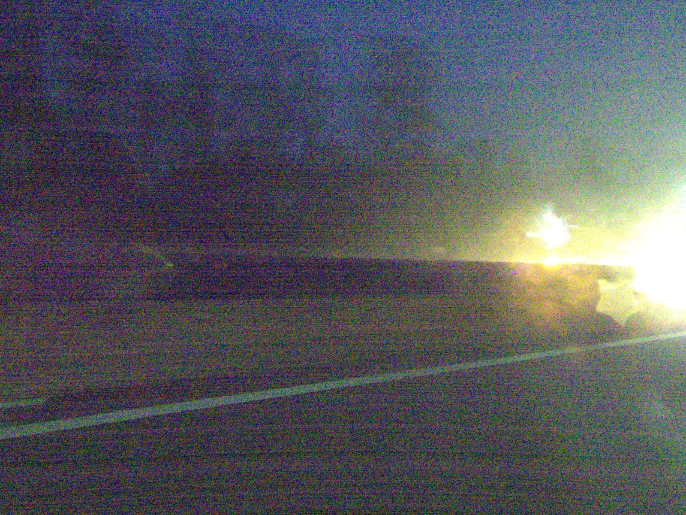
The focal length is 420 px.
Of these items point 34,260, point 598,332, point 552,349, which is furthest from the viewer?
point 598,332

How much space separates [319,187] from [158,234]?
82.9ft

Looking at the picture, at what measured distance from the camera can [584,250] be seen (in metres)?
35.3

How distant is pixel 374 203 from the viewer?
5427 cm

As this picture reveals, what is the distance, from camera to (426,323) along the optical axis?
24.3 ft

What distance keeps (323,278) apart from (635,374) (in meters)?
5.03

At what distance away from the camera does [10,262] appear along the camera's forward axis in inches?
254

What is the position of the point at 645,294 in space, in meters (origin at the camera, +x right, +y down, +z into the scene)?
(8.23, 0.96, 10.94)

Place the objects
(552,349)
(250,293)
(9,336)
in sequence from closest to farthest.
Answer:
(9,336), (250,293), (552,349)

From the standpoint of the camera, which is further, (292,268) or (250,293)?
(292,268)

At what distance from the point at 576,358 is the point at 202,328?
5597 mm

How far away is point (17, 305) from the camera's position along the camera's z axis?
4.90m

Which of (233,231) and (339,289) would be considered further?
(233,231)

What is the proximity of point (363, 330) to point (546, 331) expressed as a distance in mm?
4413

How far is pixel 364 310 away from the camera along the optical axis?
6.83 m

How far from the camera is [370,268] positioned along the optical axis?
8.71 meters

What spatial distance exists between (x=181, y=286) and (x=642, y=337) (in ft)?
29.4

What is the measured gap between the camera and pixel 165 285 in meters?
6.29

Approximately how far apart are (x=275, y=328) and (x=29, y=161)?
1709 inches

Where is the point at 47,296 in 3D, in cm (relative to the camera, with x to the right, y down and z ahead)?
(-354, 45, 534)

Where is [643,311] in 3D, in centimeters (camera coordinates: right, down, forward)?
(799, 138, 1069)

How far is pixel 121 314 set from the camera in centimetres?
531

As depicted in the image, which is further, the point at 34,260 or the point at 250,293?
the point at 34,260
